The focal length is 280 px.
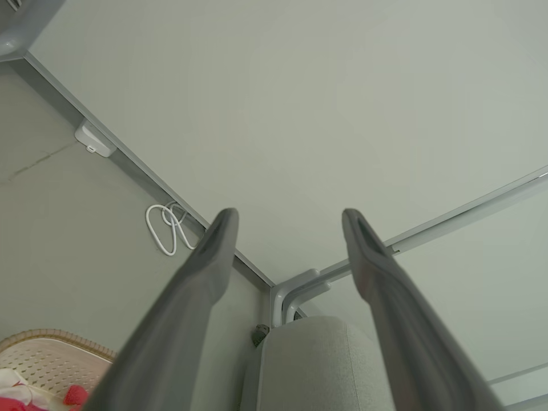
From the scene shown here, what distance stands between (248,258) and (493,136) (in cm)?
78.3

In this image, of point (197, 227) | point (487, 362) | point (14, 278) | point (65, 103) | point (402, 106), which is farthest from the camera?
point (487, 362)

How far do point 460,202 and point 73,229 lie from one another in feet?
3.177

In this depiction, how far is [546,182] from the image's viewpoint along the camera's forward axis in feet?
2.221

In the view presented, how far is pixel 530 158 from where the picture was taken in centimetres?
66.4

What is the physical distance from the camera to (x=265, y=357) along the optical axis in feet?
2.285

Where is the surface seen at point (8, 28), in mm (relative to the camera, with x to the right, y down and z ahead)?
(-545, -364, 575)

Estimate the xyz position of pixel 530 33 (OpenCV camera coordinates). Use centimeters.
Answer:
(54.3, -36.6, 51.2)

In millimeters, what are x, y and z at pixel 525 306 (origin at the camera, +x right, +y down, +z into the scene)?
(957, 390, 963)

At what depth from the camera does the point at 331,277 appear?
0.967 meters

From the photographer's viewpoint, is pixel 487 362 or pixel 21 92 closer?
pixel 21 92

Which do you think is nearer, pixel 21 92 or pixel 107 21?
pixel 107 21

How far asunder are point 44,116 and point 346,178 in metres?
0.748

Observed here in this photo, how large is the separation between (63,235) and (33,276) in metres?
0.100

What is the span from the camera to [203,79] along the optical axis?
62.8cm

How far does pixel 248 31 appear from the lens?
22.31 inches

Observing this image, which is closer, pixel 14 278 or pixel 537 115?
pixel 14 278

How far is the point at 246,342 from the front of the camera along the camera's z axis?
865 mm

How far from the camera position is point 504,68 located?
55.4 centimetres

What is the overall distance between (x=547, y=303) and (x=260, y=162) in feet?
3.908

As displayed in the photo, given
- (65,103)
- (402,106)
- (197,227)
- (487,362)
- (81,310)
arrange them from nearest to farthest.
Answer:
(81,310)
(402,106)
(65,103)
(197,227)
(487,362)

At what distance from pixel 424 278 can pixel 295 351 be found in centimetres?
55.2

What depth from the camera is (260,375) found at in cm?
67.0
